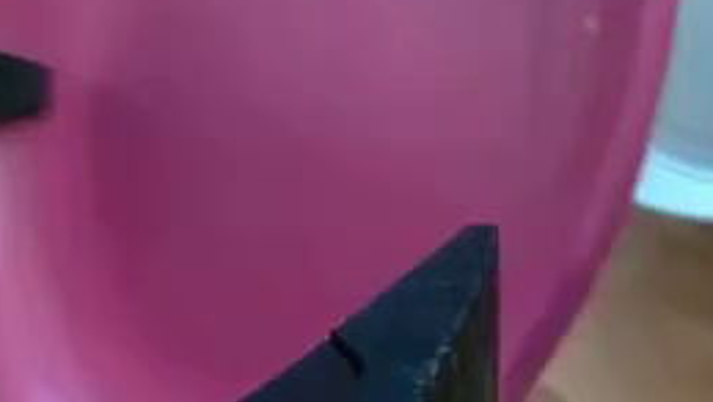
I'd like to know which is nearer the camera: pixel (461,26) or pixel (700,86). pixel (461,26)
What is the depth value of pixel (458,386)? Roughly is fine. around 8 cm
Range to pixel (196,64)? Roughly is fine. around 23 cm
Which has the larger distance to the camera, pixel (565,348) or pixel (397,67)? pixel (565,348)
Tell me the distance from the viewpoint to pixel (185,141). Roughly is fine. around 23 cm
